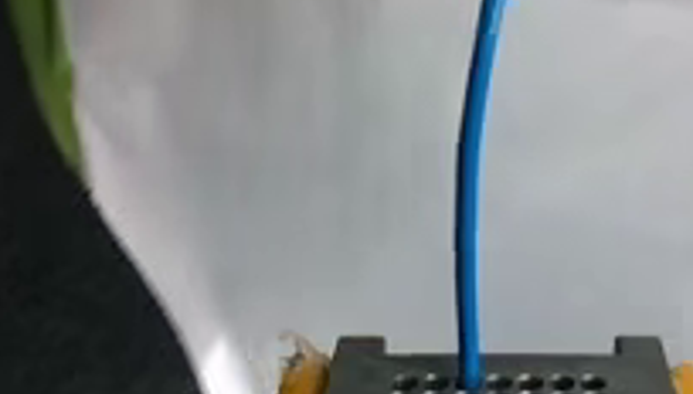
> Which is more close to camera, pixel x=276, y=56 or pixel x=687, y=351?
Pixel x=687, y=351.
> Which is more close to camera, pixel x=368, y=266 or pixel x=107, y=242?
Pixel x=368, y=266.
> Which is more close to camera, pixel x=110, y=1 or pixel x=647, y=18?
Pixel x=647, y=18.
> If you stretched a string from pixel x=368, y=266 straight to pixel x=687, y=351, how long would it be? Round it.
17cm.
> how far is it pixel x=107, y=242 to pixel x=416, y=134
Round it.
22cm.
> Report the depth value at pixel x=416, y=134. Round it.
47cm.
